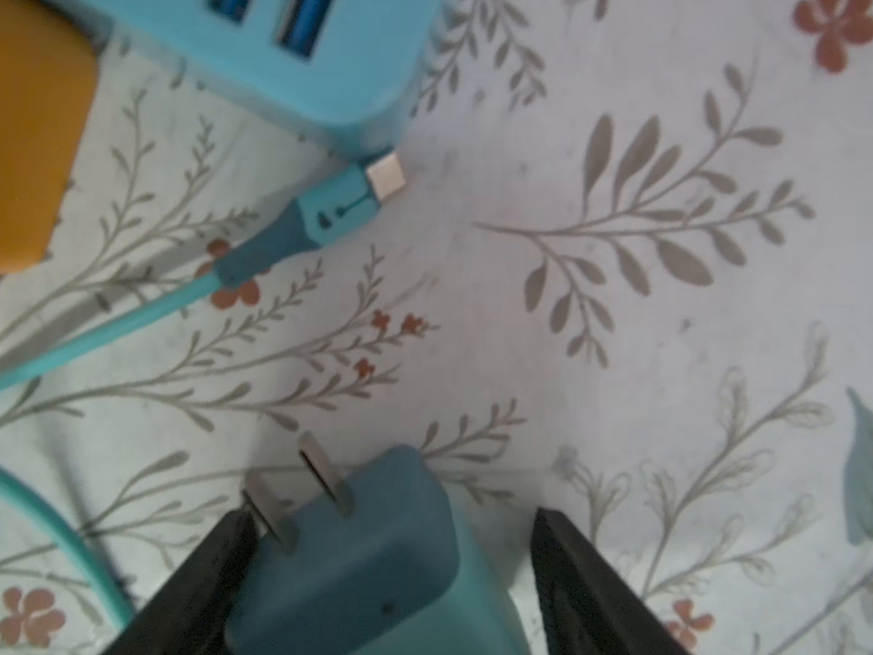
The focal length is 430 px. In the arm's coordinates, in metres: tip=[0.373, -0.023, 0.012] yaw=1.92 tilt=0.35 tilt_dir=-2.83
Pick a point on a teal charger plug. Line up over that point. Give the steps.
Teal charger plug: at (371, 588)
Where the gripper would land: (397, 538)
Error right in the image ≈ -0.005 m
Error up in the image ≈ 0.007 m (measured parallel to the ground, though from here the point appears below the landing spot)
Image right, in the arm's axes = (cos(yaw), sin(yaw)) = (cos(1.92), sin(1.92)) = (-0.342, 0.940)
Image up, in the arm's axes = (-sin(yaw), cos(yaw)) = (-0.940, -0.342)
Move = error right × image right + error up × image up = -0.005 × (-0.342, 0.940) + 0.007 × (-0.940, -0.342) = (-0.005, -0.007) m
New position = tip + move = (0.373, -0.023) + (-0.005, -0.007) = (0.368, -0.030) m
Length of the move = √((-0.005)² + (-0.007)²) = 0.009 m
Lined up to begin with (within 0.02 m)? 0.009 < 0.02, so yes
